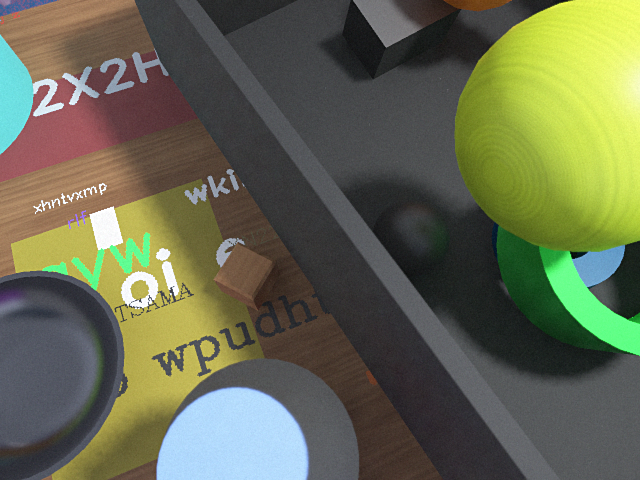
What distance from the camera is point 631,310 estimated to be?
266 millimetres

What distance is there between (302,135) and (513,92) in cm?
17.5

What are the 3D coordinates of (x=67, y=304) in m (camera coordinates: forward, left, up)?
(0.262, 0.132, -0.034)

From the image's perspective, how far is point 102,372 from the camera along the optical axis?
25.1 cm

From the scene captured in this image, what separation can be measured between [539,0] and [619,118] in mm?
266

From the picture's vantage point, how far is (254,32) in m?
0.341

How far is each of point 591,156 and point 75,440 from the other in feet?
0.790

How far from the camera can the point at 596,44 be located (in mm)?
138

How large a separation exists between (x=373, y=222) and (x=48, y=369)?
0.187 meters

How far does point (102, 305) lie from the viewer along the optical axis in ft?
0.813

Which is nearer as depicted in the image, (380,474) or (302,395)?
(302,395)

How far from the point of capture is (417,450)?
243 millimetres

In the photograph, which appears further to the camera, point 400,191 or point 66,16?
point 66,16

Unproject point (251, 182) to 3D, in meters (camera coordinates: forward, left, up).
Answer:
(0.269, 0.037, 0.031)

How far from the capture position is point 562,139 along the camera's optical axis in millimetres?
141

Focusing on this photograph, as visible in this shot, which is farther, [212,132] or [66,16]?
[66,16]

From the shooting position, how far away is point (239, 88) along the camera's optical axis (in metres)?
0.179

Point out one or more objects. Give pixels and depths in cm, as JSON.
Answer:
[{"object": "cube", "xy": [247, 276], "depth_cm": 25.3}]
